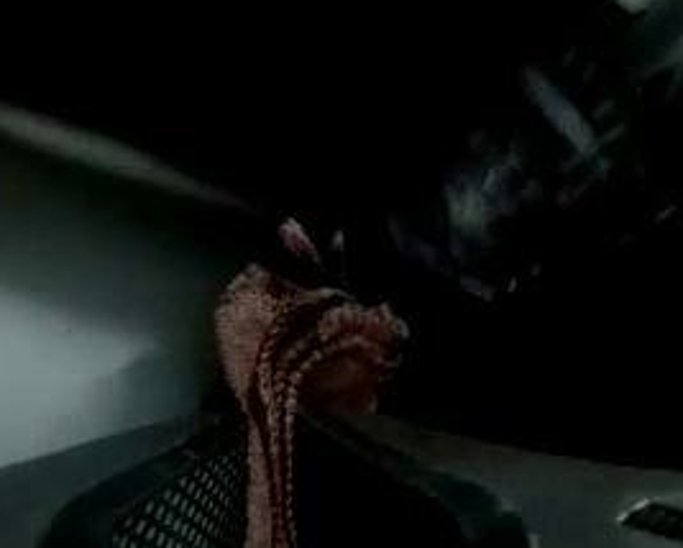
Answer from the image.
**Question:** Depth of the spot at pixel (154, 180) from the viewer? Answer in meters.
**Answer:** 0.165

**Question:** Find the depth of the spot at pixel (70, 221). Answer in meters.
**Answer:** 0.133

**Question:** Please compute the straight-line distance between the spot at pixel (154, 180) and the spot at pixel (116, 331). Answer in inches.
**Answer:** 3.0

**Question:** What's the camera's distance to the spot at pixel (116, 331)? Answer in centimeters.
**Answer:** 13.2

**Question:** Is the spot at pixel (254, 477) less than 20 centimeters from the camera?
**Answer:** Yes

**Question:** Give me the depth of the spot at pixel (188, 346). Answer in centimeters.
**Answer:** 14.8

